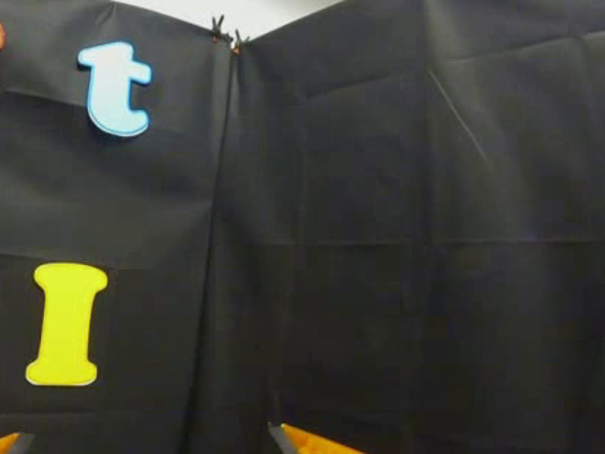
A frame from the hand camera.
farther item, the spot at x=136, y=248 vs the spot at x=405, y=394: spot at x=136, y=248
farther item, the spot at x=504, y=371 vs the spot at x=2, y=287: spot at x=2, y=287
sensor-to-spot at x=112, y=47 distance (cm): 104.5
